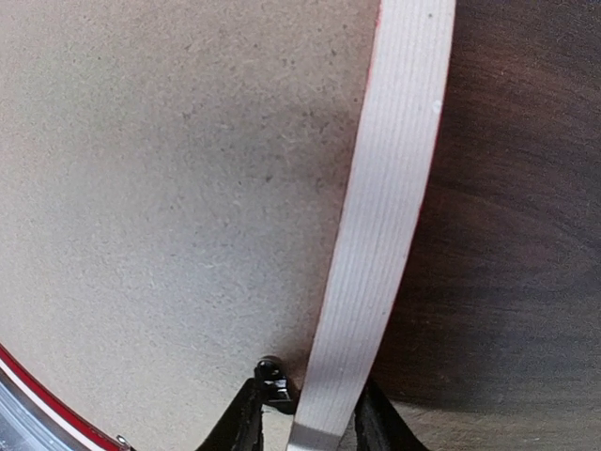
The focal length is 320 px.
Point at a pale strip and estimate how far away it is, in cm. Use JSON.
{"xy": [414, 33], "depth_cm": 5.1}
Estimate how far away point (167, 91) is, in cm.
8.0
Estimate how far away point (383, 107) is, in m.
0.056
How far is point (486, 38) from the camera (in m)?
0.064
